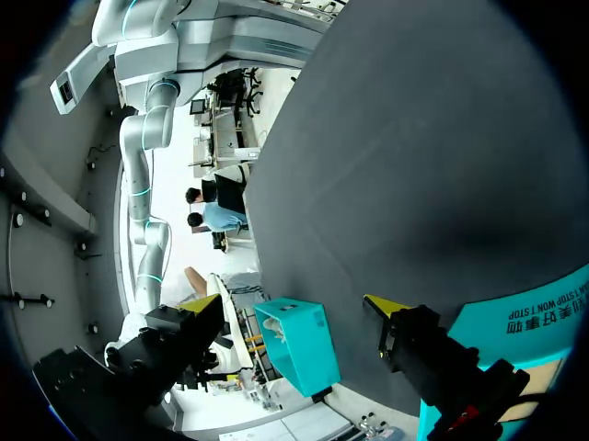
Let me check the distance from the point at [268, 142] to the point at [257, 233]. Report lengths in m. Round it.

~0.51 m

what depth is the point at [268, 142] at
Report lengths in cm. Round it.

~74 cm

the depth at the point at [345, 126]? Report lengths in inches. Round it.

~14 in

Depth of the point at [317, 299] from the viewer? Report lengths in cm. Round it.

~57 cm

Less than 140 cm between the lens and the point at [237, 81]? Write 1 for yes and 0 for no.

0

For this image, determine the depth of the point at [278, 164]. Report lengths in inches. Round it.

~27 in

